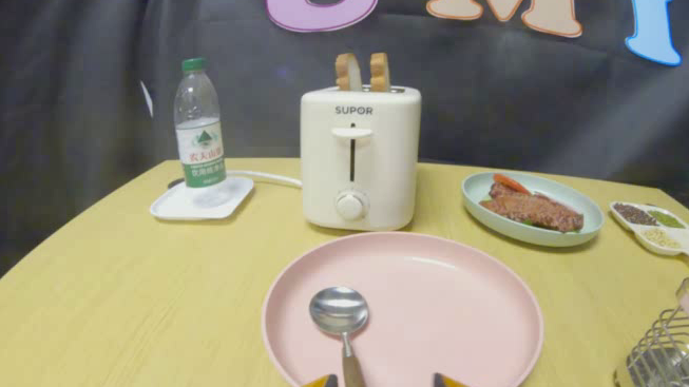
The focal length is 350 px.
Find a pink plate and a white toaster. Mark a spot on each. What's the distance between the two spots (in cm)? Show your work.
Pink plate: pixel (455, 313), depth ≈ 27.3 cm
White toaster: pixel (357, 123), depth ≈ 31.2 cm
Offset across the image ≈ 21.5 cm
Depth offset = 31.2 - 27.3 = 3.9 cm
Total distance = sqrt(offset across the image^2 + depth offset^2) = sqrt(21.5^2 + 3.9^2) = 21.9 cm
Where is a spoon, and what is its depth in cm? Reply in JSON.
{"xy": [338, 306], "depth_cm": 25.9}
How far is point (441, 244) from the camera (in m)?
0.335
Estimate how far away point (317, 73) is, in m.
0.660
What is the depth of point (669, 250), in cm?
38.3
